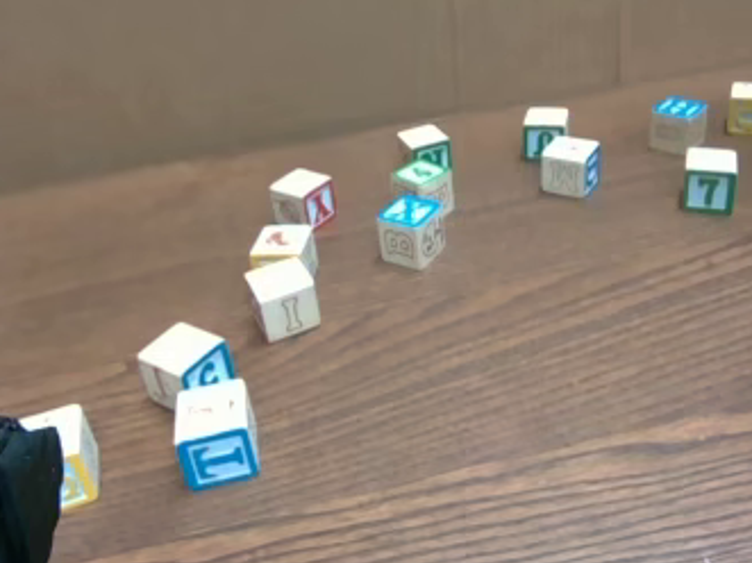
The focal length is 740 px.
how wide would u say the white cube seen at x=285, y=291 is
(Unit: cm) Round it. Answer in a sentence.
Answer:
Edge to edge, the white cube seen at x=285, y=291 spans 3 cm.
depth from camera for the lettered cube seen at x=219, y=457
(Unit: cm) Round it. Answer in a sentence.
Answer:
The camera is separated from the lettered cube seen at x=219, y=457 by 30 cm.
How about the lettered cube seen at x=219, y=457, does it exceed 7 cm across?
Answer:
no
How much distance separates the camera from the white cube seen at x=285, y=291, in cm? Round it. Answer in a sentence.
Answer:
Looking through the camera, the white cube seen at x=285, y=291 is about 38 cm away.
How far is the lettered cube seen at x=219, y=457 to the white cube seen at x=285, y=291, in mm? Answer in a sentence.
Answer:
The direct distance between the lettered cube seen at x=219, y=457 and the white cube seen at x=285, y=291 works out to 100 mm.
